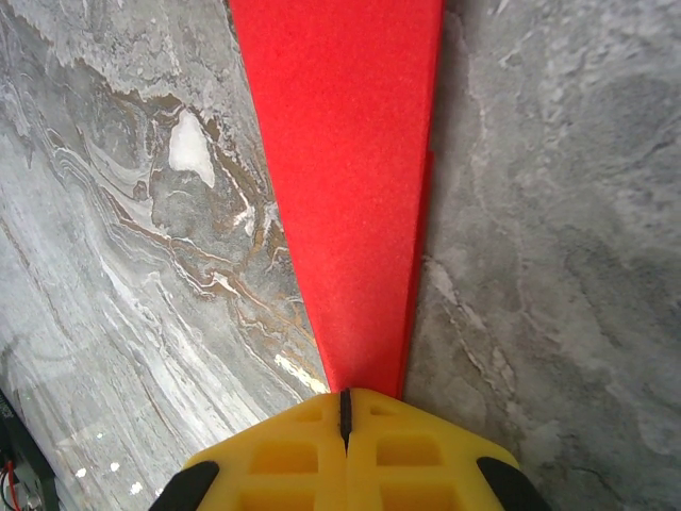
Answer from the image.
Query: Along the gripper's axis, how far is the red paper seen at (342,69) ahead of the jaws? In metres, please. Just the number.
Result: 0.008
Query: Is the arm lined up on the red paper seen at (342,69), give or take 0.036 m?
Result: No
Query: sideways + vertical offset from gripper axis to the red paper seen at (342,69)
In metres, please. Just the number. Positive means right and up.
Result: (-0.001, 0.070)
